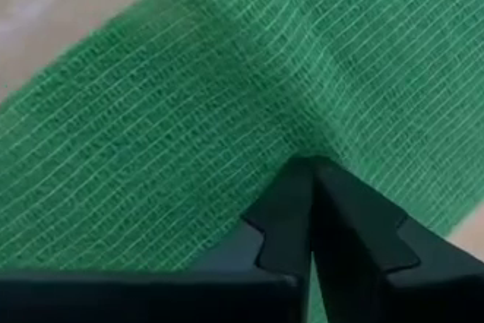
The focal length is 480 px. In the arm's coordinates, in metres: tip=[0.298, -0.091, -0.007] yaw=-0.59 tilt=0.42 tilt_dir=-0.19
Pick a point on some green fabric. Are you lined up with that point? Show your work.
Green fabric: at (382, 37)
Spot straight below the gripper: (310, 179)
Gap right in the image ≈ 0.018 m
Gap up in the image ≈ 0.032 m
Image right, in the arm's axes = (cos(yaw), sin(yaw)) = (cos(-0.59), sin(-0.59)) = (0.831, -0.556)
Image up, in the arm's axes = (-sin(yaw), cos(yaw)) = (0.556, 0.831)
Move = gap right * image right + gap up * image up = 0.018 * (0.831, -0.556) + 0.032 * (0.556, 0.831) = (0.033, 0.017) m
Goal = tip + move = (0.298, -0.091) + (0.033, 0.017) = (0.331, -0.074) m
Distance to move = sqrt(0.033^2 + 0.017^2) = 0.037 m
Lined up (within 0.02 m)? 0.037 >= 0.02, so no
